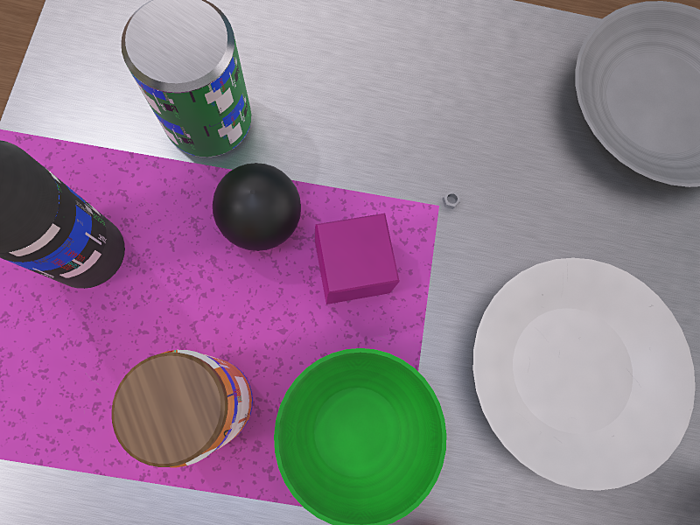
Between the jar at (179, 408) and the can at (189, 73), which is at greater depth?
can

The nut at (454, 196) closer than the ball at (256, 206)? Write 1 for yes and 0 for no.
0

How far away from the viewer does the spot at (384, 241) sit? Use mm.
393

